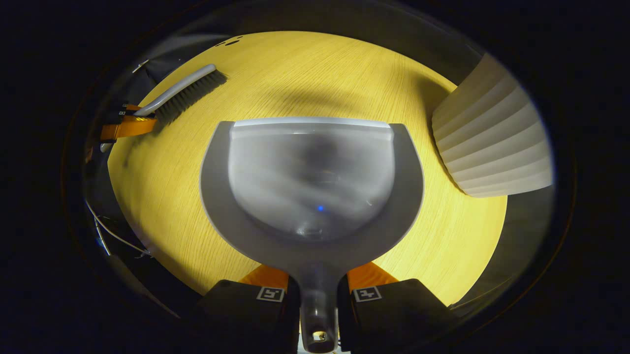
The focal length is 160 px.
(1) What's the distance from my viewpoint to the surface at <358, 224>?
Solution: 15 cm
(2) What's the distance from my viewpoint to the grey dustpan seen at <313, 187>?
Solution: 15 cm
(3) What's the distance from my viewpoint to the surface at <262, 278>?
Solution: 8 cm
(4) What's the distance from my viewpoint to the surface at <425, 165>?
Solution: 17 cm
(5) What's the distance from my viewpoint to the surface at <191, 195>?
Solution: 14 cm
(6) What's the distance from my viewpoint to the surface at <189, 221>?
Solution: 14 cm
